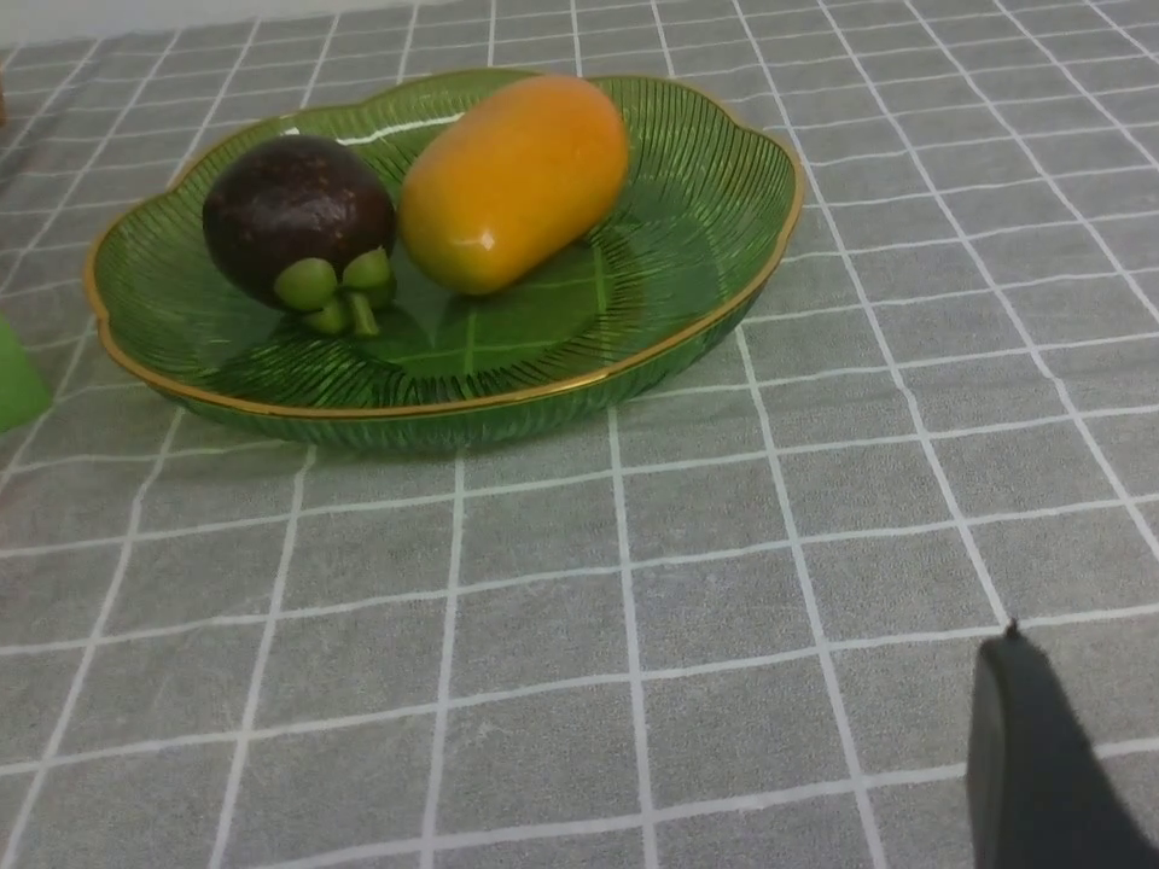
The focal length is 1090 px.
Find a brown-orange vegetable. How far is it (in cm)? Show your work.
Location: (511, 185)
Endpoints: (463, 115), (562, 246)
Apparent size = sqrt((562 - 463)^2 + (246 - 115)^2) = 164 px
True size: about 6.1 cm
Distance = focal length * true size / apparent size = 1090 * 6.1 / 164 = 40.5 cm
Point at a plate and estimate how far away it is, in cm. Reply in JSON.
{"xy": [484, 369], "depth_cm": 38.1}
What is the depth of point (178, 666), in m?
0.288
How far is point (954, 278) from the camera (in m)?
0.410
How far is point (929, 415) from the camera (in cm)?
34.9
